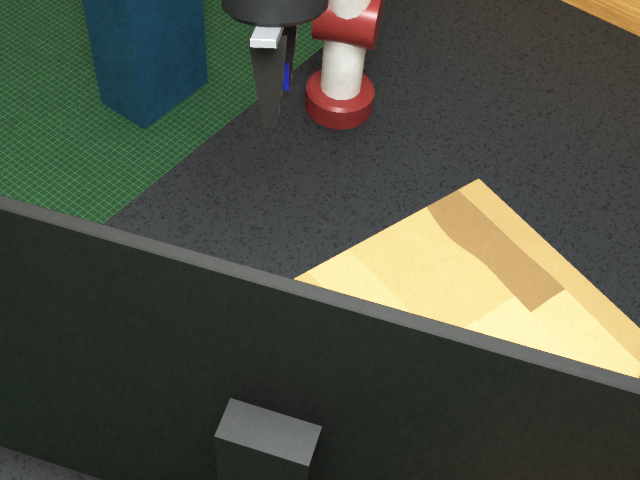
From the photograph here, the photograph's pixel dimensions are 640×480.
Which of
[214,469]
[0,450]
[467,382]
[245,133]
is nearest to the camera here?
[467,382]

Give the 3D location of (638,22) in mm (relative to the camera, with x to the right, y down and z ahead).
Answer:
(435, -297, 1166)

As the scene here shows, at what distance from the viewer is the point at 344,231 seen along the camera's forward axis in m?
0.93

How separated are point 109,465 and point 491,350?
367mm

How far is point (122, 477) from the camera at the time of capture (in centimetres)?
64.8

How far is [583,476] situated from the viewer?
17.26 inches

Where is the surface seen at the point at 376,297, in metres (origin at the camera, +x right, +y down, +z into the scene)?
(0.058, 0.059, 0.879)

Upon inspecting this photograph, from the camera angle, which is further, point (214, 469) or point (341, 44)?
point (341, 44)

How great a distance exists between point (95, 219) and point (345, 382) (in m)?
1.62

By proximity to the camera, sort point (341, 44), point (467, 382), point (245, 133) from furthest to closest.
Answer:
1. point (245, 133)
2. point (341, 44)
3. point (467, 382)

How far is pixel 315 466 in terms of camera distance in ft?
1.69

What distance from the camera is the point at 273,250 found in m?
0.91

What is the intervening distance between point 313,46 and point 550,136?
1.44 meters

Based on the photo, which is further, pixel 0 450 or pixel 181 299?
pixel 0 450

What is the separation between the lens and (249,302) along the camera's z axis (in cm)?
40.9

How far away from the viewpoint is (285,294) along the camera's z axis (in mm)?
394

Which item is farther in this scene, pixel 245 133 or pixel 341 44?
pixel 245 133

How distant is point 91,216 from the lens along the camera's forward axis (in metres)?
1.97

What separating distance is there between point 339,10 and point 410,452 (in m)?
0.56

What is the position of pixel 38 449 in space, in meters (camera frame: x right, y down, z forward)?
(-0.217, 0.161, 0.657)

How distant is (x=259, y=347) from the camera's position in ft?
1.44

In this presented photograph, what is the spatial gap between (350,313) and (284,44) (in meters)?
0.24

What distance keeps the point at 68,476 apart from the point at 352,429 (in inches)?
14.59
